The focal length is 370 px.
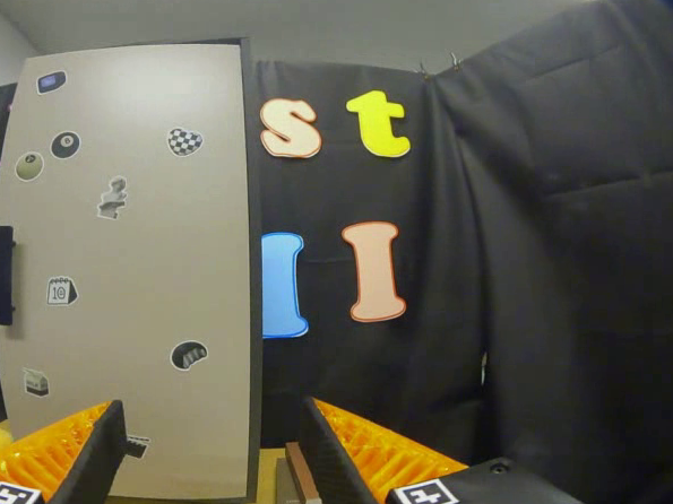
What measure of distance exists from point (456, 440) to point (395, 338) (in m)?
0.356

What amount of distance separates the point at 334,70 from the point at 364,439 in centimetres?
93.8

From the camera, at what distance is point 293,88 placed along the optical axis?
0.781 m

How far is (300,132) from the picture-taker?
778 mm

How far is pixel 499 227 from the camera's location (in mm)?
841

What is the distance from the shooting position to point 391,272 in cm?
82.3

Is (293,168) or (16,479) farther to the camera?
(293,168)

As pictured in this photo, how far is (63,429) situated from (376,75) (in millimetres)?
1032

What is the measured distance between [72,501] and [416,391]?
2.727 ft

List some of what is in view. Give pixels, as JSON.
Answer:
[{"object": "cabinet", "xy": [130, 270]}]

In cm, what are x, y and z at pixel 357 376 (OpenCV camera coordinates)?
(6.5, 31.7, 77.9)

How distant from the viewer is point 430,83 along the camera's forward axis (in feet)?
3.058

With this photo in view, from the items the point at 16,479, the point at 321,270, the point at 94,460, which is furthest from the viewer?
the point at 321,270

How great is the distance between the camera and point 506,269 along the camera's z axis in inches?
32.45

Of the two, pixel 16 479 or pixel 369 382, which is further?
pixel 369 382

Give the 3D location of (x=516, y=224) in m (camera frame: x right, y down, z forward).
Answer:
(0.465, -0.076, 0.829)

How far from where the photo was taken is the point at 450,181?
866 mm

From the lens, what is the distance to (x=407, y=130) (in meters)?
0.886
